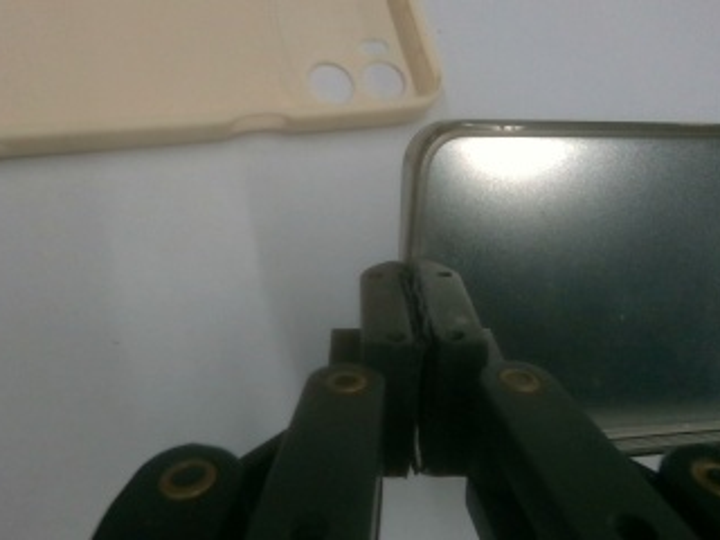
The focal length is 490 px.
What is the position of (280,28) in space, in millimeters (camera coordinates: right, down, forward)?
(-29, -89, 179)

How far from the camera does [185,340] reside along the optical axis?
0.468 ft

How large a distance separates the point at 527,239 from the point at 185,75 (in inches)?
5.02

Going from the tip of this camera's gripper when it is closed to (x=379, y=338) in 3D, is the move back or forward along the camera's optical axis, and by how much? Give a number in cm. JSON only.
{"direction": "back", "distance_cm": 3.9}

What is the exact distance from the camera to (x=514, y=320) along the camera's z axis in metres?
0.104

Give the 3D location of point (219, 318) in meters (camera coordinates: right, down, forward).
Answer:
(-0.042, 0.015, 0.147)

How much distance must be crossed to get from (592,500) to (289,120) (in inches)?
5.79

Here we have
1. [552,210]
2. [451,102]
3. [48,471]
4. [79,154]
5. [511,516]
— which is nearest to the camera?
[511,516]

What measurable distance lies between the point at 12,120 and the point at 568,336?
165 mm

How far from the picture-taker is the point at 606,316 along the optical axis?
0.105 meters

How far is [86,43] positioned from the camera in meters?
0.157

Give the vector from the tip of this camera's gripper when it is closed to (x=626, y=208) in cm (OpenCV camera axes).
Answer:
(4.4, -1.9, -1.5)

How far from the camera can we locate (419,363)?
7.3 cm

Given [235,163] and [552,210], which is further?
[235,163]

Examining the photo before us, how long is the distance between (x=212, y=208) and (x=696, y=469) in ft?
0.453

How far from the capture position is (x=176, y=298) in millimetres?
145

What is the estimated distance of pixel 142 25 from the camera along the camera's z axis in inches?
6.46

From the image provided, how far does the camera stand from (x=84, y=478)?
12.7cm

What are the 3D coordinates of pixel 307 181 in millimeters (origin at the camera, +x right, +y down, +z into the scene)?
(-18, -30, 167)

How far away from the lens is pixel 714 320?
0.362 feet

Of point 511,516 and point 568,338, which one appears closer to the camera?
point 511,516

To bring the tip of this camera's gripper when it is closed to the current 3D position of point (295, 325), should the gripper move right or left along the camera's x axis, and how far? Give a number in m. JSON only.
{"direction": "left", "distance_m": 0.029}

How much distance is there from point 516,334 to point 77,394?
115mm

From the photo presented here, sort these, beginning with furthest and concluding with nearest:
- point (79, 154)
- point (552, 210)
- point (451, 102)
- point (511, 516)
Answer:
point (451, 102), point (79, 154), point (552, 210), point (511, 516)

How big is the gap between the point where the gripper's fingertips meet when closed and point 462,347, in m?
0.043

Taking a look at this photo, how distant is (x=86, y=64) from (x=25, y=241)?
0.199ft

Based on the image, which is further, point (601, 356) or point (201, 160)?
point (201, 160)
